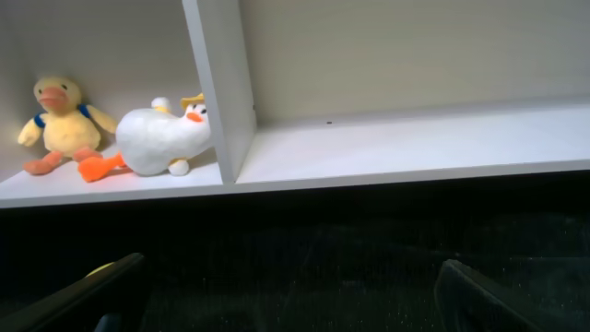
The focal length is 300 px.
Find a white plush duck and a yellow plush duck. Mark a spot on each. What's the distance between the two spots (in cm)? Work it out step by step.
White plush duck: pixel (162, 138), depth ≈ 32.3 cm
Yellow plush duck: pixel (70, 135), depth ≈ 39.6 cm
Offset across the image ≈ 15.5 cm
Depth offset = 39.6 - 32.3 = 7.3 cm
Distance = √(offset across the image² + depth offset²) = √(15.5² + 7.3²) = 17.1 cm
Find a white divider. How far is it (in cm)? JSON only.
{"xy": [214, 19], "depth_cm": 28.9}
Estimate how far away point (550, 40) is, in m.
0.425
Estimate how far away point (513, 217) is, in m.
0.353
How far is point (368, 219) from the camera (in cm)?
37.8
